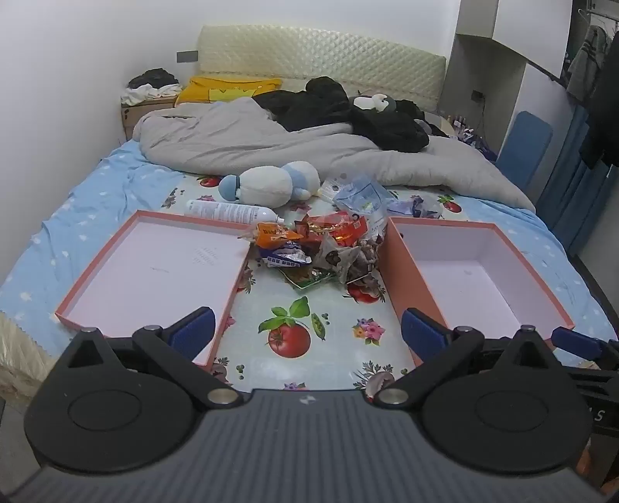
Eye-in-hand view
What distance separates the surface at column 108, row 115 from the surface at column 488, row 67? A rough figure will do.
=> 9 feet
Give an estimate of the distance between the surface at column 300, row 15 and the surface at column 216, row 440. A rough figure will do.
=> 7 feet
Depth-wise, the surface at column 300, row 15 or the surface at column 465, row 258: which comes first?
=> the surface at column 465, row 258
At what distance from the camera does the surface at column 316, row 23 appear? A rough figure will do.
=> 5 feet
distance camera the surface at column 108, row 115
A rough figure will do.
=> 5 feet
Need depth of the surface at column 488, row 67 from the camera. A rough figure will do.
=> 5 feet
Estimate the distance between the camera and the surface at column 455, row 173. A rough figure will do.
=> 3 feet
